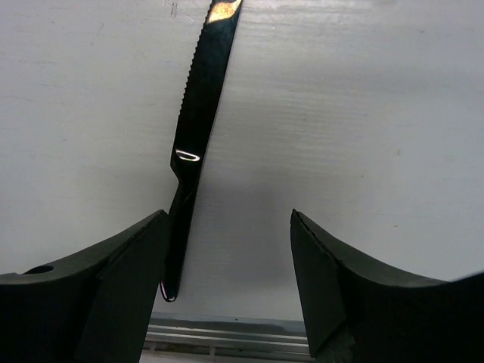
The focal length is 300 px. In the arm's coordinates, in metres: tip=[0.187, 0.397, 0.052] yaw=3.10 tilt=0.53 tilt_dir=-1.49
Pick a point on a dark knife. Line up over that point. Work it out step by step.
Dark knife: pixel (212, 52)
Going straight down, the gripper lands at: (236, 191)
Offset right in the image: about -0.012 m
Offset up in the image: about 0.080 m
Image right, in the arm's axes = (cos(yaw), sin(yaw)) = (cos(3.10), sin(3.10)) = (-0.999, 0.042)
Image up, in the arm's axes = (-sin(yaw), cos(yaw)) = (-0.042, -0.999)
Move = offset right * image right + offset up * image up = -0.012 * (-0.999, 0.042) + 0.080 * (-0.042, -0.999) = (0.009, -0.080) m
Target = tip + move = (0.187, 0.397) + (0.009, -0.080) = (0.196, 0.317) m
Distance to move = sqrt(0.009^2 + (-0.080)^2) = 0.081 m
Lined up before moving (within 0.02 m)? 0.081 >= 0.02, so no
